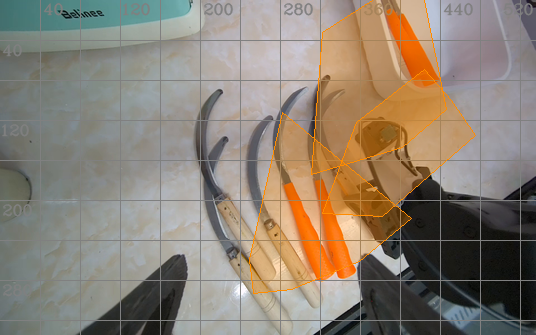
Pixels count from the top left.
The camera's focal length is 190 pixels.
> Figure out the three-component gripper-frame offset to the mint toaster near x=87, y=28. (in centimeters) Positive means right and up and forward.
(-23.9, 12.1, 22.8)
